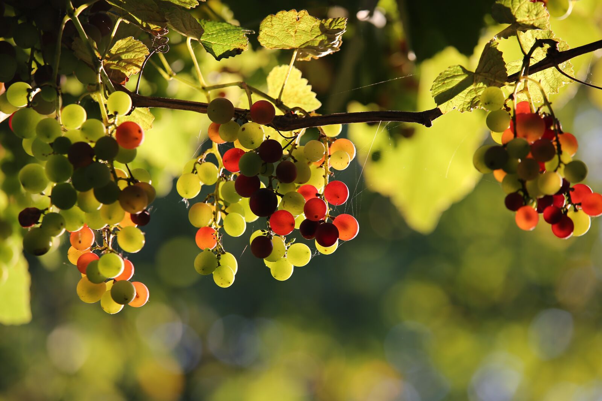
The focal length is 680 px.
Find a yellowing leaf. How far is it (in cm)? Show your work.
Position in the image: (302, 34)
Edges: (259, 29), (342, 35)
Span in the image = sqrt((342 - 259)^2 + (35 - 29)^2) = 83 px
True span: about 5.2 cm
Distance from the camera = focal length * true span / span in the image = 680 * 5.2 / 83 = 42.6 cm
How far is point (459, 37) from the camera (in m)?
0.620
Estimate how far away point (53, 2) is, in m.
0.414
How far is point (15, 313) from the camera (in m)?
0.626
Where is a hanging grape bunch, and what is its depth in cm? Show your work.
Position in the image: (266, 193)
Edges: (178, 180), (344, 202)
Span in the image = sqrt((344 - 178)^2 + (202 - 180)^2) = 167 px
True span: about 10.4 cm
Distance from the camera = focal length * true span / span in the image = 680 * 10.4 / 167 = 42.3 cm
